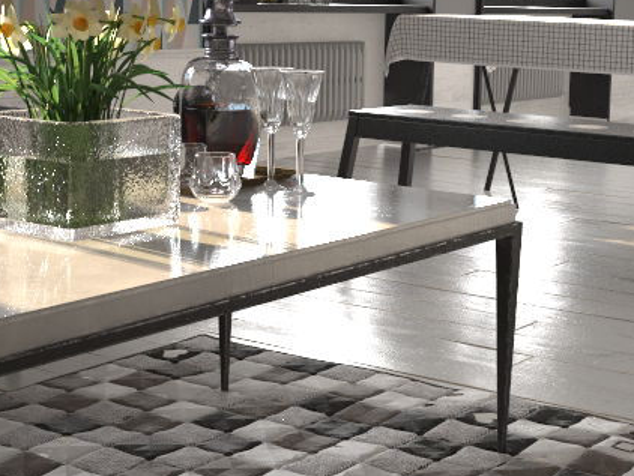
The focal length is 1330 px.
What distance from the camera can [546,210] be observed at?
5.41m

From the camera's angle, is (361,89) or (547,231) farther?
(361,89)

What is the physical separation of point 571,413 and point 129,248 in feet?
3.84

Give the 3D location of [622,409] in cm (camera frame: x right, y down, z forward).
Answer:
(66, 37, 283)

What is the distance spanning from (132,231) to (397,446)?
30.2 inches

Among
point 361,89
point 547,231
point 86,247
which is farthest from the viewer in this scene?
point 361,89

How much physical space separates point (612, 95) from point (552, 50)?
474 centimetres

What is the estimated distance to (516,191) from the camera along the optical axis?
591 centimetres

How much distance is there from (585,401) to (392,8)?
4.51 m

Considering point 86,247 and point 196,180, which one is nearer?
point 86,247

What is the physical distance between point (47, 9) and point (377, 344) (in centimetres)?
256

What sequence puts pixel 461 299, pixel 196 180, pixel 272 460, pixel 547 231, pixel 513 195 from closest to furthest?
pixel 196 180
pixel 272 460
pixel 461 299
pixel 547 231
pixel 513 195

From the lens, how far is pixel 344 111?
7.19m

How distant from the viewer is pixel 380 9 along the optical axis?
23.0 feet

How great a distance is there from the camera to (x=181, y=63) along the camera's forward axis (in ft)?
19.4

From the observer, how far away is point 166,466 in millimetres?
2487

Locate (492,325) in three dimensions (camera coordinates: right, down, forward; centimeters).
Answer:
(47, 23, 356)

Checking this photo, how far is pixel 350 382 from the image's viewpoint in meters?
2.99

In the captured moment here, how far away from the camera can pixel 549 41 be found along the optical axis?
4.78m

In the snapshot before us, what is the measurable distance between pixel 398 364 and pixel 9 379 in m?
0.87

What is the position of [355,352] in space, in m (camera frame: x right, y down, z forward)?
(0.10, 0.28, 3.28)

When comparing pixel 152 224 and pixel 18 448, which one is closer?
pixel 152 224

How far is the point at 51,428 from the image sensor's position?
2.69 m
